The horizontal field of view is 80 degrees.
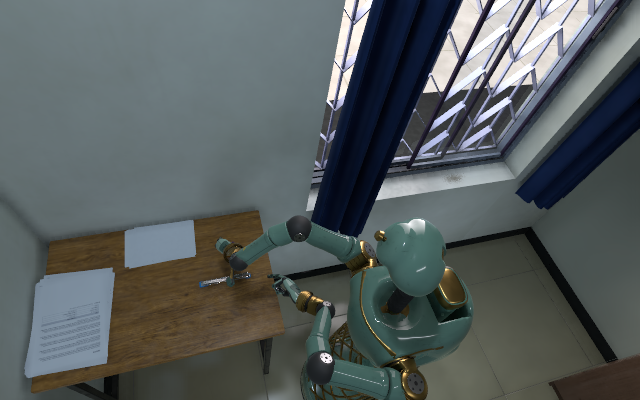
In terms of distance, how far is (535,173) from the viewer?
1867 millimetres

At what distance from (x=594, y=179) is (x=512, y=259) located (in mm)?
693

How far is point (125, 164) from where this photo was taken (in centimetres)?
115.9

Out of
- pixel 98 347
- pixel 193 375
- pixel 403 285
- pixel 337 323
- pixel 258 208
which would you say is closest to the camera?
pixel 403 285

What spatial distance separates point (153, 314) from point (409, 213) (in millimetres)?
1253

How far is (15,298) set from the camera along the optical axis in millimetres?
1131

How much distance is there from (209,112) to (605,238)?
7.194ft

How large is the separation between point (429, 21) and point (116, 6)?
26.20 inches

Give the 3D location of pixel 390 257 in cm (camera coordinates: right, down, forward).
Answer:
(13.7, 11.2, 74.6)

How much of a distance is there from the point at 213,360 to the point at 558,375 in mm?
1873

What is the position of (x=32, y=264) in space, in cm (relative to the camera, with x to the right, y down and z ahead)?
(-94.5, 21.2, 126.0)

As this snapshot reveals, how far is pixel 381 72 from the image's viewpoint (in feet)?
3.244

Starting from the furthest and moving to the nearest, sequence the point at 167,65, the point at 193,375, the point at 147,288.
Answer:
1. the point at 193,375
2. the point at 147,288
3. the point at 167,65

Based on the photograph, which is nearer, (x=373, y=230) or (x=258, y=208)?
(x=258, y=208)

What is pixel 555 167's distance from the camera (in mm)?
1773

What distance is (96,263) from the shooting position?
133.2 centimetres

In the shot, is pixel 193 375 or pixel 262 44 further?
pixel 193 375

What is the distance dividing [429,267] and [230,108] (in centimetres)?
70.5

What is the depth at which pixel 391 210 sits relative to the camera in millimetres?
1867

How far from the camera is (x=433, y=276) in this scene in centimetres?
73.5

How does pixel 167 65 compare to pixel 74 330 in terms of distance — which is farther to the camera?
pixel 74 330

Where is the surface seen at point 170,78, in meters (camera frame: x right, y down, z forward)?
(-0.376, -0.305, 0.963)

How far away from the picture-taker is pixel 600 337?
7.260ft
